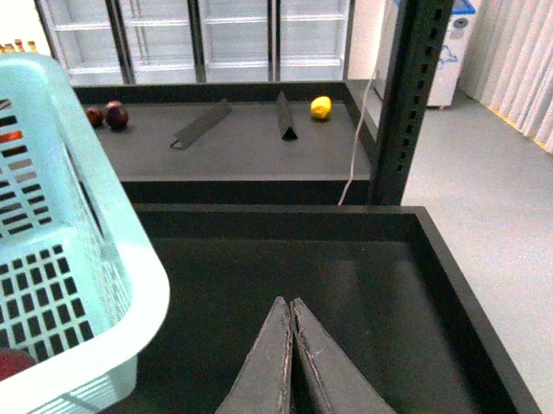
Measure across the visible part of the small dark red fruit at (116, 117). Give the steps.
True span ≈ 9.5 cm
Opposite edges: (116, 101), (116, 130)
Apparent span = 130 - 101 = 29 px
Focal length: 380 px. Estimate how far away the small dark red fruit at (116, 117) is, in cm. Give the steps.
Distance = focal length · true span / apparent span = 380 · 9.5 / 29 = 124.5 cm
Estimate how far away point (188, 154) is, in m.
1.076
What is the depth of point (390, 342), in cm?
56.7
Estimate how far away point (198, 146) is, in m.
1.120
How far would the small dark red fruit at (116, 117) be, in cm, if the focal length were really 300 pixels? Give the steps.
Distance = focal length · true span / apparent span = 300 · 9.5 / 29 = 98.3 cm
